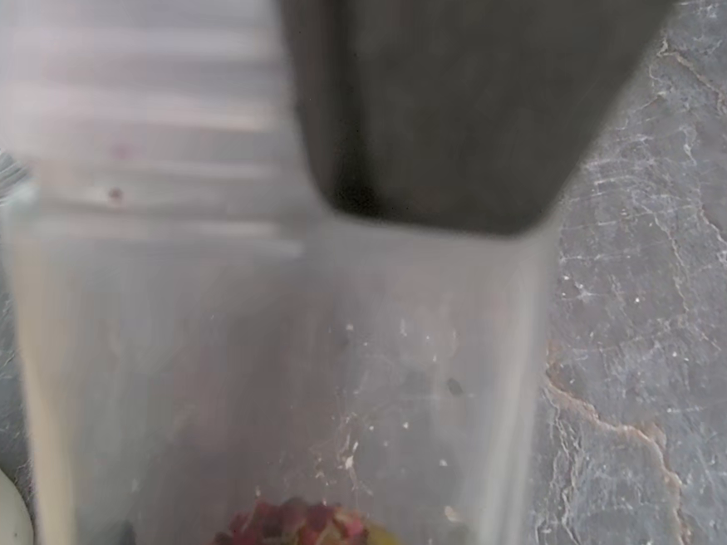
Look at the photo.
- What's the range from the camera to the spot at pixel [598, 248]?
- 28.9 cm
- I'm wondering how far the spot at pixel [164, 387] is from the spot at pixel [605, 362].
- 23.3 cm
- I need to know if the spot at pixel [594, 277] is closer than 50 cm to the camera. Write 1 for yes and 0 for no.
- 1
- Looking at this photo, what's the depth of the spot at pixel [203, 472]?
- 6.0 cm
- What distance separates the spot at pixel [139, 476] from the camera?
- 6.1 cm
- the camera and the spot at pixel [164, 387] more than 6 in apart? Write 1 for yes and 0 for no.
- 0
